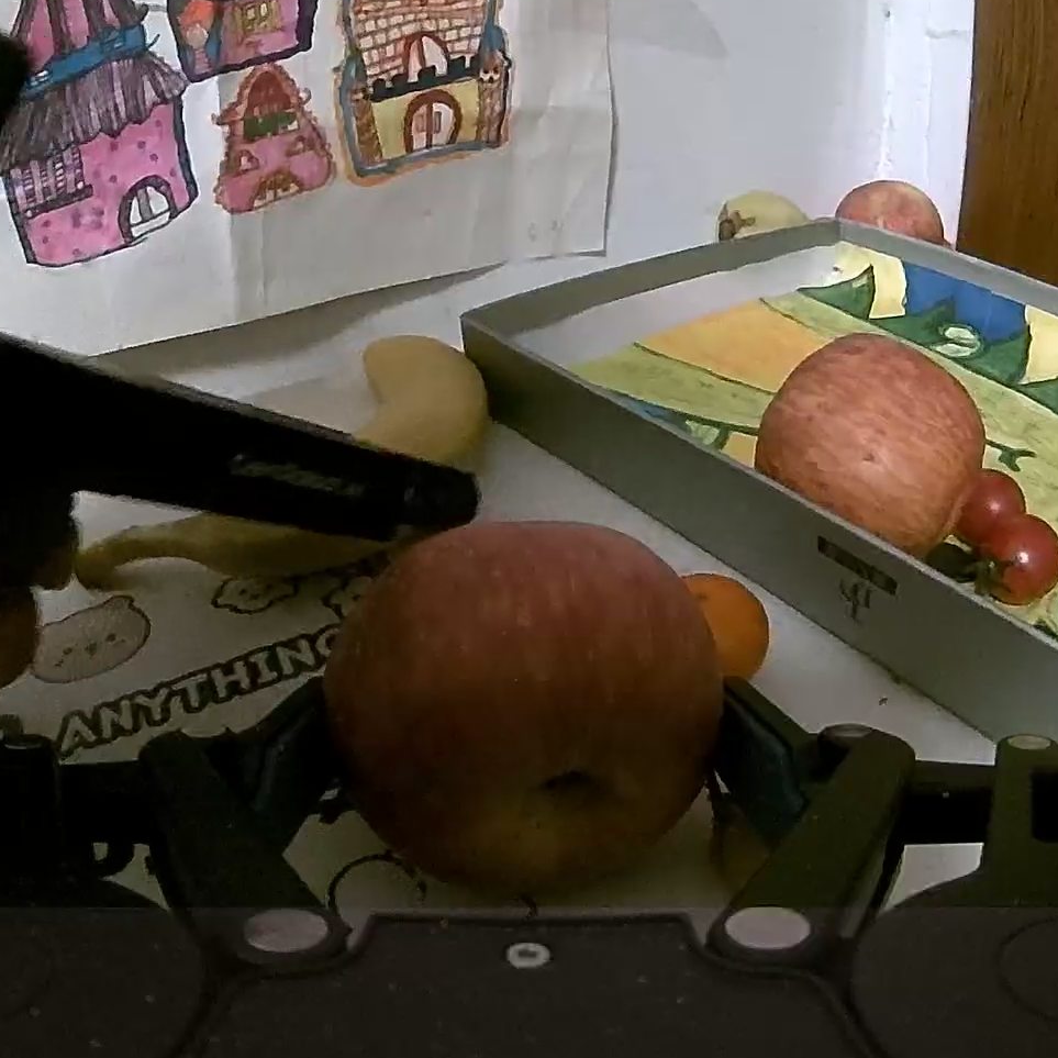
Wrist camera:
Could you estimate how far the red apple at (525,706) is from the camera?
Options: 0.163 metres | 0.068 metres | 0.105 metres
0.105 metres

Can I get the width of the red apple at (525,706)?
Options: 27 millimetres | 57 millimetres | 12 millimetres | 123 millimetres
57 millimetres

